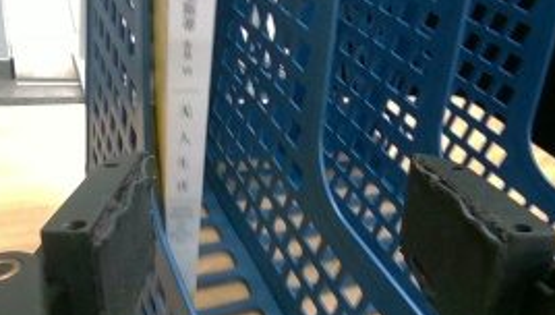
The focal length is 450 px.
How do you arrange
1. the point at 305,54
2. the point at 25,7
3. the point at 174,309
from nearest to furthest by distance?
the point at 174,309 → the point at 305,54 → the point at 25,7

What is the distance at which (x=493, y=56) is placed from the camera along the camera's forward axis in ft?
1.092

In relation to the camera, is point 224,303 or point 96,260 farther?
point 224,303

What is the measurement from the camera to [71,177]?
31.2 centimetres

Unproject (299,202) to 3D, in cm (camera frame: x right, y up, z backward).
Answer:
(1.1, -2.4, -23.6)

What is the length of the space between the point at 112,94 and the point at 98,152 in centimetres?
6.4

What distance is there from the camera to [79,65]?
165.6cm

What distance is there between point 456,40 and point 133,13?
0.162 m

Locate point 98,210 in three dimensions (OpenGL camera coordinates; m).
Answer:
(-0.031, -0.009, -0.076)

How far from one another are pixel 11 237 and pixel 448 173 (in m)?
0.254

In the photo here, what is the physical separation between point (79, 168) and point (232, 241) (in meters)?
0.127

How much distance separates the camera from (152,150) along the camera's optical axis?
0.182m

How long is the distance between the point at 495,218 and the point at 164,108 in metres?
0.109

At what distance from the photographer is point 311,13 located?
0.225m

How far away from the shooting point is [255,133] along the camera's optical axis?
271 mm

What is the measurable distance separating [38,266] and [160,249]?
0.339 ft

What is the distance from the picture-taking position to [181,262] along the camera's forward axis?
0.185 m

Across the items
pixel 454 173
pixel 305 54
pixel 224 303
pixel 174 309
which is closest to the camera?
pixel 454 173

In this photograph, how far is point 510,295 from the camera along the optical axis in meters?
0.075

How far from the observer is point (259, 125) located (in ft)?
0.879

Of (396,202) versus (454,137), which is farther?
(454,137)

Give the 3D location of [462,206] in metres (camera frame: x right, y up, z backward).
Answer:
(0.034, -0.009, -0.085)

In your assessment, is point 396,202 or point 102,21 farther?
point 396,202
